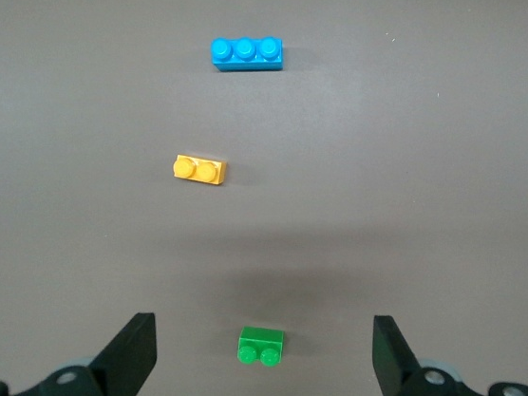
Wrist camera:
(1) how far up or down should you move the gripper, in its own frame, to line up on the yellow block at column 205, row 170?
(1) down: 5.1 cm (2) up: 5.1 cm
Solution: 2
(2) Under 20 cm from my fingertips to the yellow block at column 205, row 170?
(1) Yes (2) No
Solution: 2
